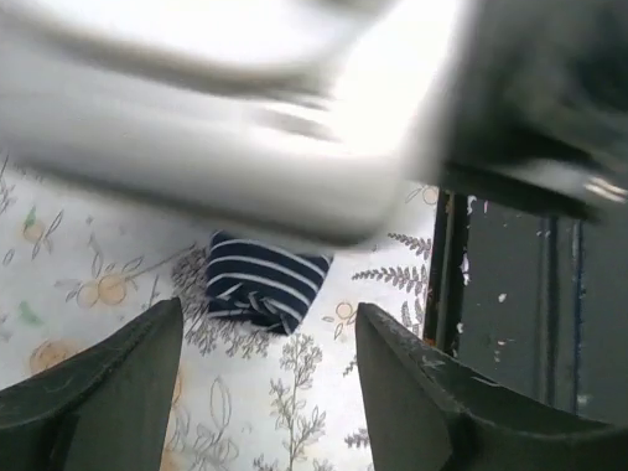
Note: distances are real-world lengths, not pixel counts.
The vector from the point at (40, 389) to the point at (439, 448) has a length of 6.0 cm.
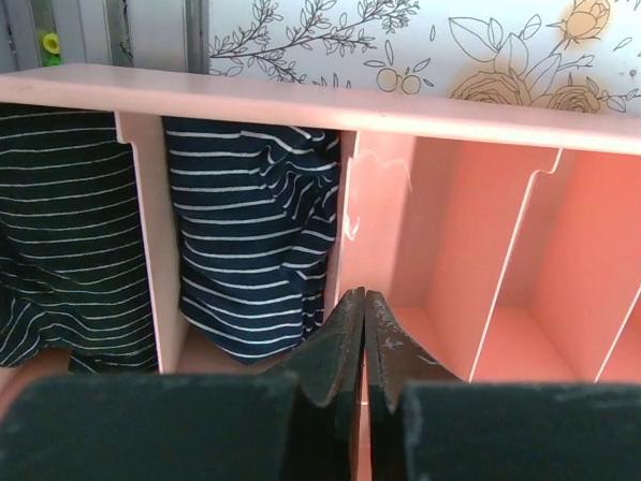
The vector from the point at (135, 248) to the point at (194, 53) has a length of 8.7 cm.
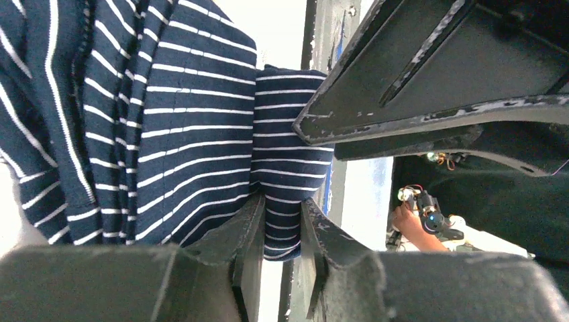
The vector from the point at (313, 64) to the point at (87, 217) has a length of 19.4 cm.
